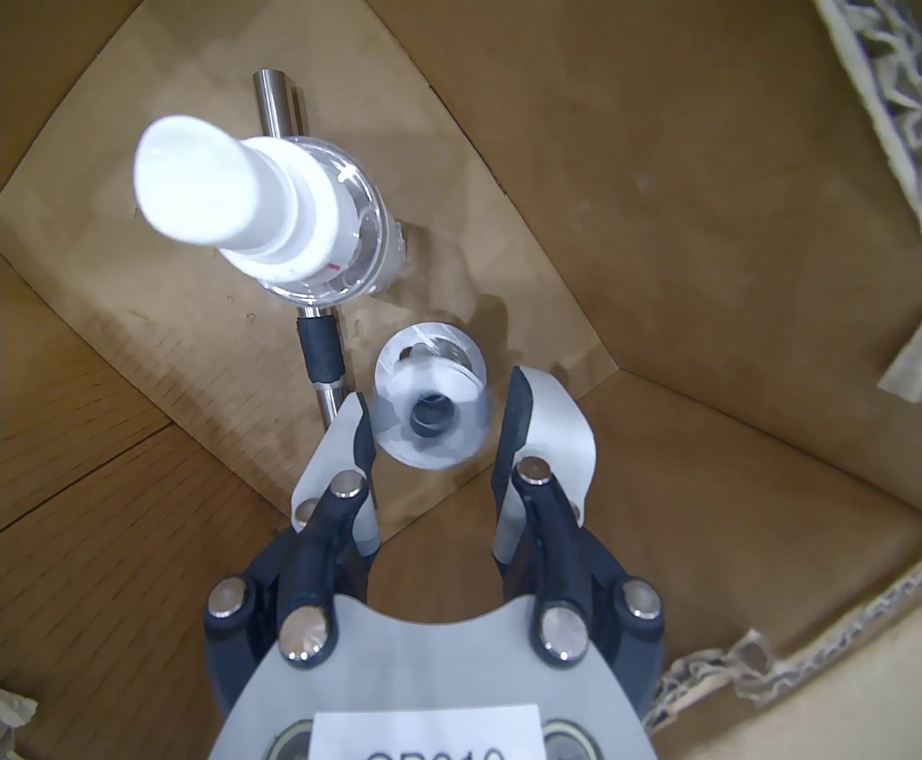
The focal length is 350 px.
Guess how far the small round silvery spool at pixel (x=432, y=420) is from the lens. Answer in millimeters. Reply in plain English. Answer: The z-distance from the camera to the small round silvery spool at pixel (x=432, y=420) is 144 millimeters.
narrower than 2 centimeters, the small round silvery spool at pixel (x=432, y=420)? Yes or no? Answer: No.
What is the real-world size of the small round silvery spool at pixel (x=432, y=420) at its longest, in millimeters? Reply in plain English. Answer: Tip to tip, the small round silvery spool at pixel (x=432, y=420) measures about 65 millimeters.
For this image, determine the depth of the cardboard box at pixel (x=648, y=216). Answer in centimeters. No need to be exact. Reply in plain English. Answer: The camera sees the cardboard box at pixel (x=648, y=216) at a depth of 9 centimeters.
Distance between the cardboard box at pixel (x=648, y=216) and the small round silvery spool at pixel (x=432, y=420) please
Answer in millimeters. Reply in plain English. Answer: The cardboard box at pixel (x=648, y=216) and the small round silvery spool at pixel (x=432, y=420) sit about 102 millimeters from each other.
